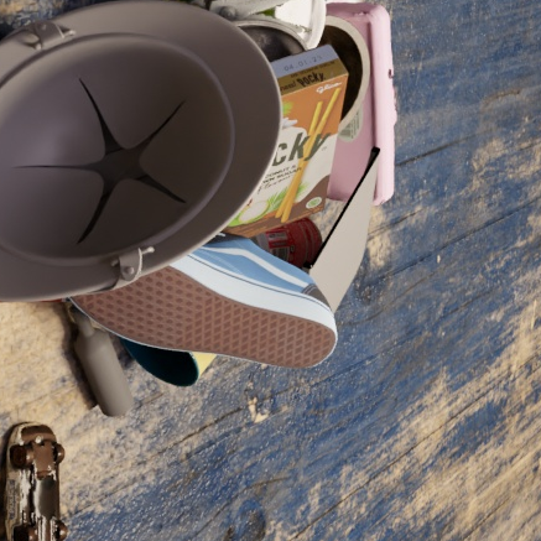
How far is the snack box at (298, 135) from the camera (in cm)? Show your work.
Edge pixels: (321, 45), (269, 230)
True span ≈ 15.2 cm
Span in the image = √((321 − 269)² + (230 − 45)²) = 192 px
Focal length ≈ 1140 px
Distance from the camera = focal length × true span / span in the image = 1140 × 15.2 / 192 = 90.2 cm
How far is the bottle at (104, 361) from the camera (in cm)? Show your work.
Edge pixels: (72, 304), (111, 417)
True span ≈ 9.9 cm
Span in the image = √((111 − 72)² + (417 − 304)²) = 120 px
Distance from the camera = focal length × true span / span in the image = 1140 × 9.9 / 120 = 94.0 cm
